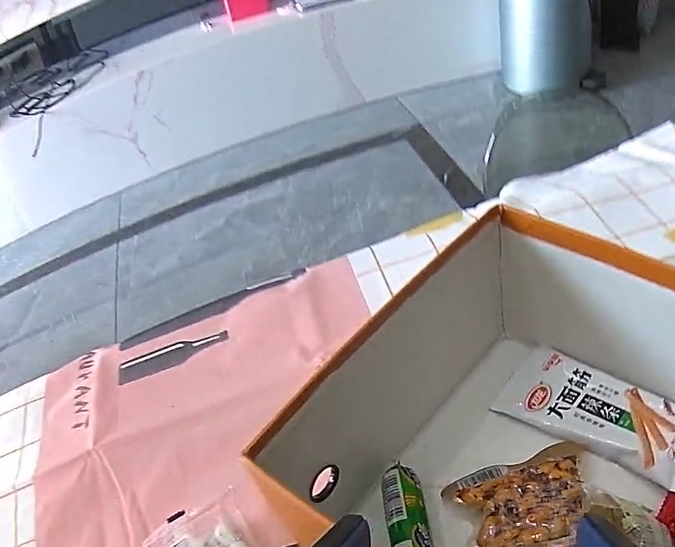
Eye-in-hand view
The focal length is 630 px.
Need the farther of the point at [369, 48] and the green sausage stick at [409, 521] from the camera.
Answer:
The point at [369, 48]
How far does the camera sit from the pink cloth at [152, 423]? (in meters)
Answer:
0.444 m
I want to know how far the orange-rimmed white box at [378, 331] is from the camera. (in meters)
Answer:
0.317 m
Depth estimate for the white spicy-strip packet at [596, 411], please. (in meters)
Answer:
0.363 m
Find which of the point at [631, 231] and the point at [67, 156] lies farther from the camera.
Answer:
The point at [67, 156]
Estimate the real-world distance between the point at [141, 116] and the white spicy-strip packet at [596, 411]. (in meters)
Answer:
1.459 m
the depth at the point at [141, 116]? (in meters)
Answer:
1.550 m
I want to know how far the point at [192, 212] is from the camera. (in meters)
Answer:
1.473 m
